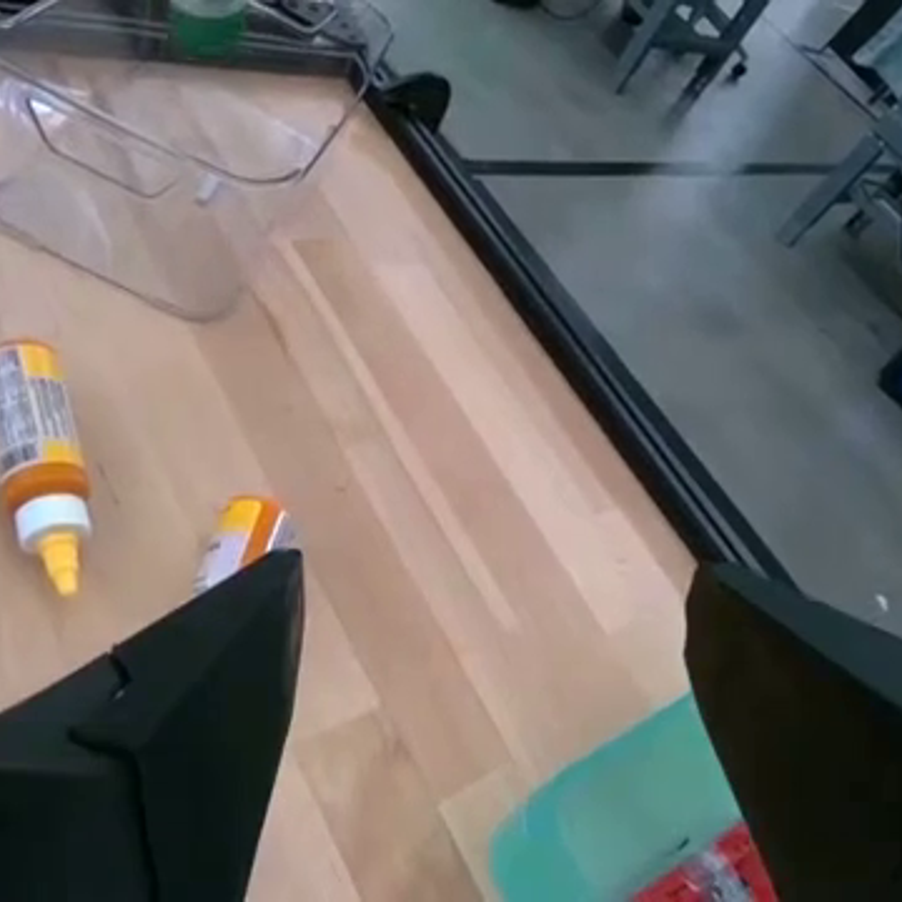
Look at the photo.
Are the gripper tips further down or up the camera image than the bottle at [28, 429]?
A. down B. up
A

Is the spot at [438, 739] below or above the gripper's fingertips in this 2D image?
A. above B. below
B

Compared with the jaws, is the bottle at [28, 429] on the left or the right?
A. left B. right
A

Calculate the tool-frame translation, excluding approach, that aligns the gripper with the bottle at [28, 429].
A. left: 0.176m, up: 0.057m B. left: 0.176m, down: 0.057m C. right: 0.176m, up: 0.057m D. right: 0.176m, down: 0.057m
B

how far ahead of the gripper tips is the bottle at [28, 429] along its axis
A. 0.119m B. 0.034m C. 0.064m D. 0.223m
D

